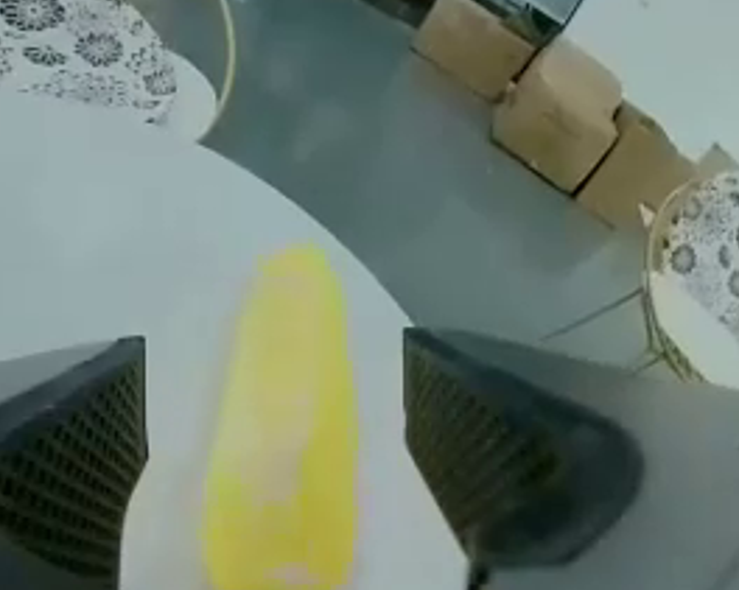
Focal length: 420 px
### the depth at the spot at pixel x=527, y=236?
It's roughly 205.1 cm from the lens.

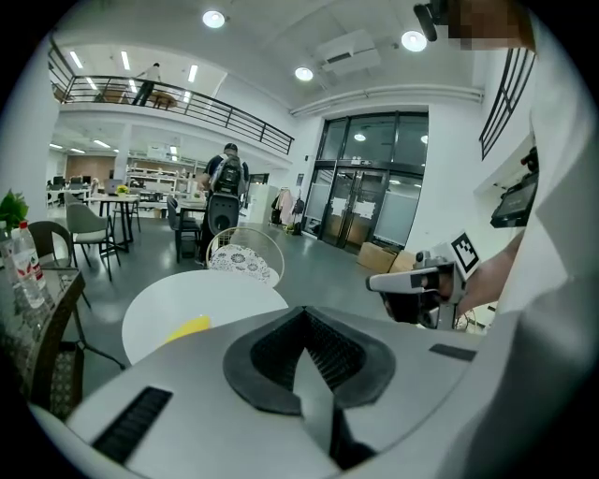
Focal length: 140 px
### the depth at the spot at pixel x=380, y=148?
It's roughly 350.7 cm from the lens.

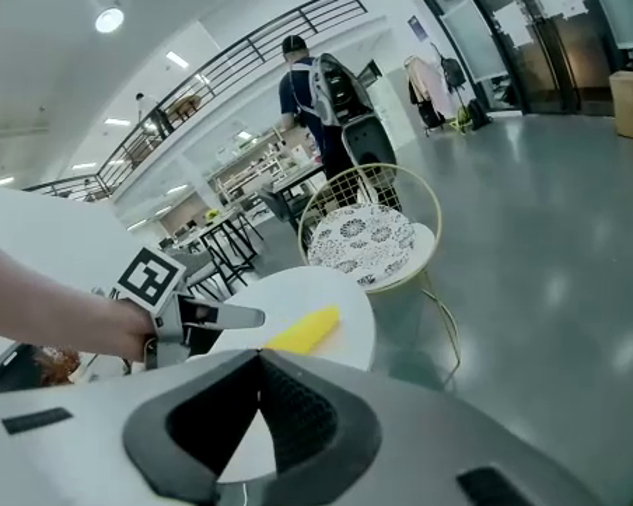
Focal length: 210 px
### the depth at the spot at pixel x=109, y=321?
It's roughly 15.4 cm from the lens.

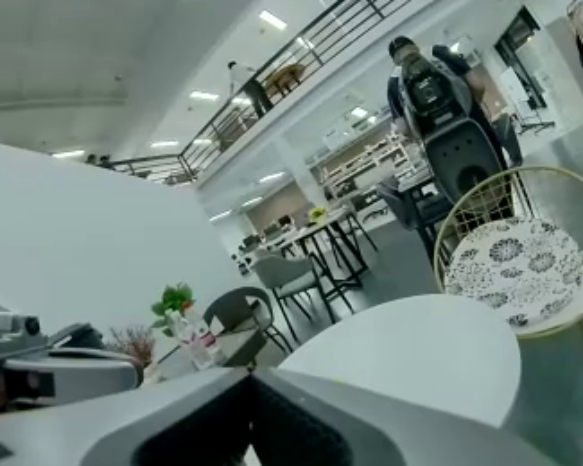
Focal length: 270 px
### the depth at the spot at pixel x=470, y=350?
It's roughly 37.2 cm from the lens.

